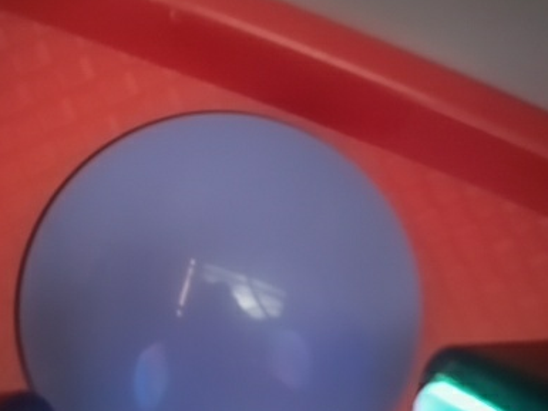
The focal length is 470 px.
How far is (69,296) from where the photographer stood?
0.244 feet

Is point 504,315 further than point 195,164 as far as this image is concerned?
Yes

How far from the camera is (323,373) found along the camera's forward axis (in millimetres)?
78

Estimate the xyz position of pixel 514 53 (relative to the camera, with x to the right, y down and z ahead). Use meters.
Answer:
(0.054, -0.034, 0.108)

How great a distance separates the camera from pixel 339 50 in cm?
11.1

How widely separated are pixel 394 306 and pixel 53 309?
5.9 cm

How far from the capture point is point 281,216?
0.082m

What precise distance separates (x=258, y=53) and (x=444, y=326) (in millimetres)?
81

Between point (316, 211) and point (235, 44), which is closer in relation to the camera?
point (316, 211)

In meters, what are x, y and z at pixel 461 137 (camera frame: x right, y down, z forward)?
(0.046, -0.017, 0.117)

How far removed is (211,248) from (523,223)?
0.300ft

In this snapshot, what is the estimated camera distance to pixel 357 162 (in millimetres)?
123

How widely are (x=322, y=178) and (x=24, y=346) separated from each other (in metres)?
0.058

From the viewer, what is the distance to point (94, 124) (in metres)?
0.113

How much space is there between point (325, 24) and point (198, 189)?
56 mm

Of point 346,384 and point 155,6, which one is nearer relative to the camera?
point 346,384

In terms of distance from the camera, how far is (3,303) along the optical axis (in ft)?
0.334

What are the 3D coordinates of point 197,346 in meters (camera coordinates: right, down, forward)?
(-0.013, 0.023, 0.075)

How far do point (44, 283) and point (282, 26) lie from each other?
0.247ft

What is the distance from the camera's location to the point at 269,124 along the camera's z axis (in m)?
0.087

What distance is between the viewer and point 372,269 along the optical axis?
84 millimetres
